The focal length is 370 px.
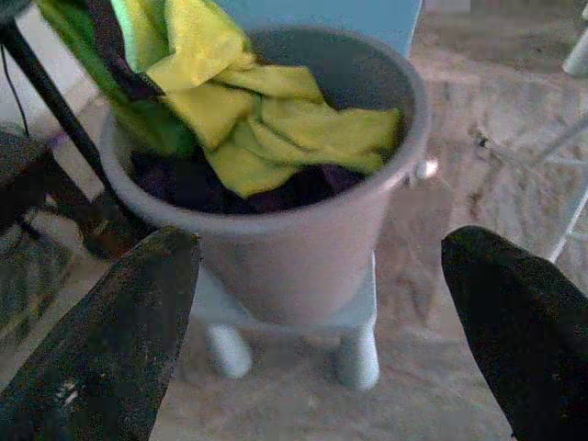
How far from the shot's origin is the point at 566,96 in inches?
49.00

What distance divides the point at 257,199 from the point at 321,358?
566mm

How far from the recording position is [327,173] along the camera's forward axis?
32.2cm

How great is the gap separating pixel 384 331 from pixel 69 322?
0.833m

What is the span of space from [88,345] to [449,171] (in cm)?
114.8

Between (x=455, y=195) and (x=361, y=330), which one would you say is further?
(x=455, y=195)

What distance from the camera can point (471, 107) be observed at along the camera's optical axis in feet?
4.116

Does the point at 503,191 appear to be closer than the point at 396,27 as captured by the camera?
No

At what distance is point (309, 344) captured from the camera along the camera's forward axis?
0.819 m

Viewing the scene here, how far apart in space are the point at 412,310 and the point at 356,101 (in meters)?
0.565

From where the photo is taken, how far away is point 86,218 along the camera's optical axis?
760 mm

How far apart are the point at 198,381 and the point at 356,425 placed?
0.341 metres

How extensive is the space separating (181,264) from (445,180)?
1087 millimetres

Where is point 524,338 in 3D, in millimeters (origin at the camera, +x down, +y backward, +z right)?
(23, -69, 43)

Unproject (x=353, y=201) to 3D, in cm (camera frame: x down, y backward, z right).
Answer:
(-1.1, -27.7, 4.2)

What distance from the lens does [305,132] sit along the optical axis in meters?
0.345

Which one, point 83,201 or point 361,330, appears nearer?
point 361,330

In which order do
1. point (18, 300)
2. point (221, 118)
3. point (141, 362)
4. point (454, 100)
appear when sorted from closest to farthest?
point (141, 362)
point (221, 118)
point (18, 300)
point (454, 100)

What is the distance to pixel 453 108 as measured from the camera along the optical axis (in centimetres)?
125.7

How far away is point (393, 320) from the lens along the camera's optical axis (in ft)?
2.752

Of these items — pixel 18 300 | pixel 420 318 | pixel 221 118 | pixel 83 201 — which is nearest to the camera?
pixel 221 118

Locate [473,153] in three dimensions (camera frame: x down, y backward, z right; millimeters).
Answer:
(-191, -1122, 537)

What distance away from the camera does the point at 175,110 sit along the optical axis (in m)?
0.339
